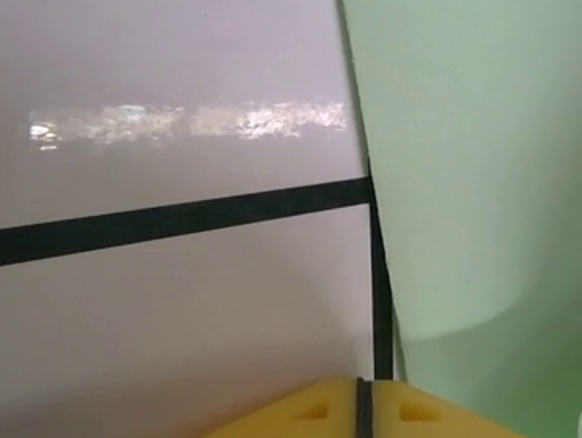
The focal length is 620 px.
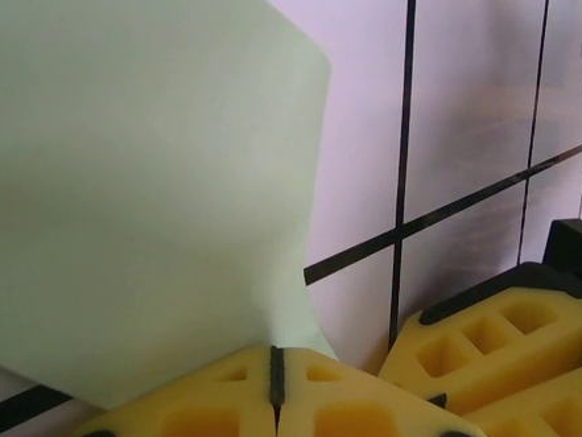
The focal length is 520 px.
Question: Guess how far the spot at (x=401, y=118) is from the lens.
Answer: Its depth is about 12.2 centimetres.

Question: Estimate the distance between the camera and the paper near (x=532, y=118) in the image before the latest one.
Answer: It's 11.0 centimetres away.

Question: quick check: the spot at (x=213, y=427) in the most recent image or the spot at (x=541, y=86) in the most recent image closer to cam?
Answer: That would be the spot at (x=213, y=427) in the most recent image.

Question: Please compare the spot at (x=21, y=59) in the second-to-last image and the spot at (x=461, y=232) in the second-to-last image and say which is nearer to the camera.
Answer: The closer one is the spot at (x=21, y=59) in the second-to-last image.

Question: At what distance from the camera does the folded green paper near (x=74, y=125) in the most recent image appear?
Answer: Depth: 6.1 centimetres.

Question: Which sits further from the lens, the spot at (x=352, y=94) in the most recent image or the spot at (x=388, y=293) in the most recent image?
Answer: The spot at (x=388, y=293) in the most recent image sits farther back.

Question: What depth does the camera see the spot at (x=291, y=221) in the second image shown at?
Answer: Close to 9.7 centimetres.

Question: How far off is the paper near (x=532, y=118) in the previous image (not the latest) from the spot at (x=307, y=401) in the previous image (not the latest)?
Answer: ~6.5 centimetres

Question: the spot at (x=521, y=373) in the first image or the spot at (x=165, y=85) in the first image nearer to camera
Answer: I'd say the spot at (x=165, y=85) in the first image.

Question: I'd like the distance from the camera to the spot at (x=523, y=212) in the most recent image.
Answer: About 20.9 centimetres from the camera.

